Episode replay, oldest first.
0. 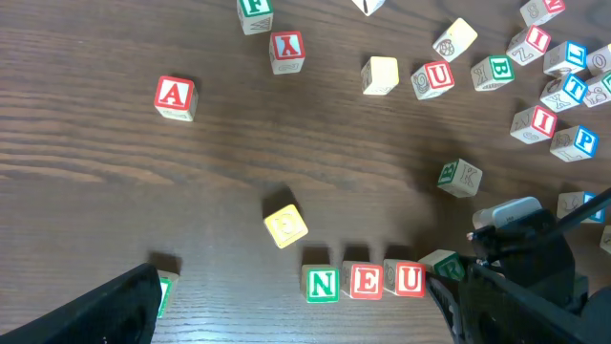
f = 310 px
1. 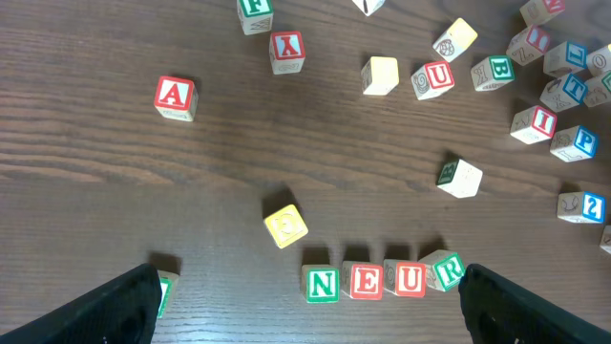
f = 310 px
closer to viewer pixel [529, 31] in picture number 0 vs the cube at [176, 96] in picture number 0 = the cube at [176, 96] in picture number 0
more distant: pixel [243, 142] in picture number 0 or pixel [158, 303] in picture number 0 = pixel [243, 142] in picture number 0
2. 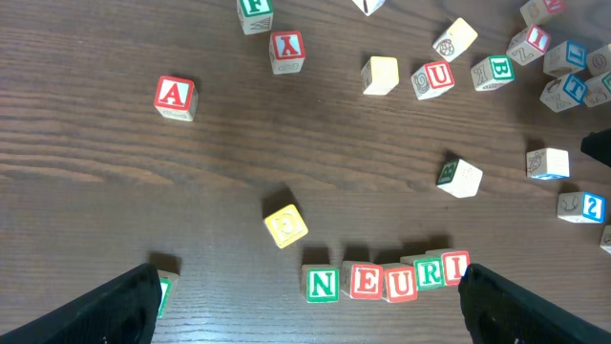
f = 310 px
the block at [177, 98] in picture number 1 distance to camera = 10.9 in
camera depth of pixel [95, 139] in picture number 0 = 11.3 in
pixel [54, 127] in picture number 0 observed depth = 11.1 in
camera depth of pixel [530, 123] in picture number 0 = 13.8 in
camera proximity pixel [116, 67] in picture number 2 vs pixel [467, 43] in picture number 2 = pixel [116, 67] in picture number 2
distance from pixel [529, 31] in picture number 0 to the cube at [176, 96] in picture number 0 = 16.2 in
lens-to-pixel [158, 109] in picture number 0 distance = 10.9 in
